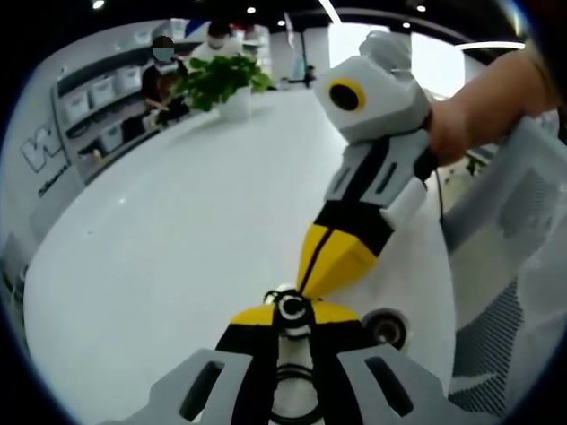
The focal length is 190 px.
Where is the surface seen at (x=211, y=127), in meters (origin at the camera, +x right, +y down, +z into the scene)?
(-0.276, -0.323, 0.639)

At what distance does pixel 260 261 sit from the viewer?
0.178 meters

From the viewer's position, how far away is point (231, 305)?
0.476ft

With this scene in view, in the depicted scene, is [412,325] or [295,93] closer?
[412,325]

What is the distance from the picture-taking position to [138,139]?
58.45 inches

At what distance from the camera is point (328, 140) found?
15.46 inches

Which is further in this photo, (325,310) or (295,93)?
(295,93)

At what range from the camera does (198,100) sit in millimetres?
592

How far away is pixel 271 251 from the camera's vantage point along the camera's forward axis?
186mm

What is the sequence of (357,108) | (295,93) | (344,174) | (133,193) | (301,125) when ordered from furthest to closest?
(295,93), (301,125), (133,193), (344,174), (357,108)

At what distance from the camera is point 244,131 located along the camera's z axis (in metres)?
0.520

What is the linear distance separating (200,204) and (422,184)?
265mm

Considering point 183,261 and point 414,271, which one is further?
point 183,261

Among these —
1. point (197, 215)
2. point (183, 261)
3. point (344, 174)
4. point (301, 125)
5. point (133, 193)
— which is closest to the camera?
point (344, 174)

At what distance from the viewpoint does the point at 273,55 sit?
133.20 inches

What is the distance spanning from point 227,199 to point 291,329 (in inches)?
7.82

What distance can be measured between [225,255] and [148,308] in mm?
107

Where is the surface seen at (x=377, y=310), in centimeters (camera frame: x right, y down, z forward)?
(6.6, 7.0, 11.1)

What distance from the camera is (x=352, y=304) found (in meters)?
0.134

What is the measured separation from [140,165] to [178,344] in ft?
1.970

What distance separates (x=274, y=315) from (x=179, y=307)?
0.355ft

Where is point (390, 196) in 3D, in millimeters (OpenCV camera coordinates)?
(58, -9, 92)

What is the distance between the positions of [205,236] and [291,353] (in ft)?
0.518
